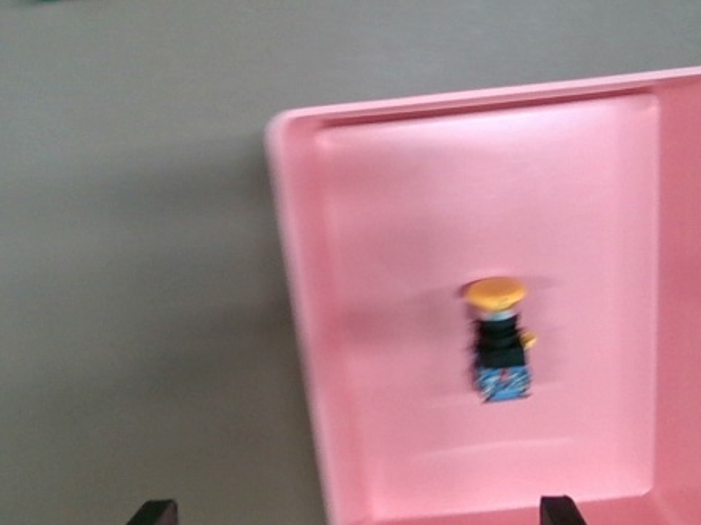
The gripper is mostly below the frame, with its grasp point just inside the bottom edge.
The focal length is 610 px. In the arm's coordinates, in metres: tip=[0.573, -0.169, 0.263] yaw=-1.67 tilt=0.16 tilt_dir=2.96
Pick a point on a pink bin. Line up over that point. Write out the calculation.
Pink bin: pixel (606, 192)
Going straight down, the gripper lands at: (386, 268)
Gap right in the image: about 0.149 m
Gap up in the image: about 0.051 m
Image right, in the arm's axes = (cos(yaw), sin(yaw)) = (cos(-1.67), sin(-1.67)) = (-0.099, -0.995)
Image up, in the arm's axes = (-sin(yaw), cos(yaw)) = (0.995, -0.099)
Move = gap right * image right + gap up * image up = 0.149 * (-0.099, -0.995) + 0.051 * (0.995, -0.099) = (0.036, -0.153) m
New position = tip + move = (0.573, -0.169) + (0.036, -0.153) = (0.609, -0.322) m
Distance to move = sqrt(0.036^2 + (-0.153)^2) = 0.157 m
Lined up to begin with (within 0.02 m)? 0.157 >= 0.02, so no
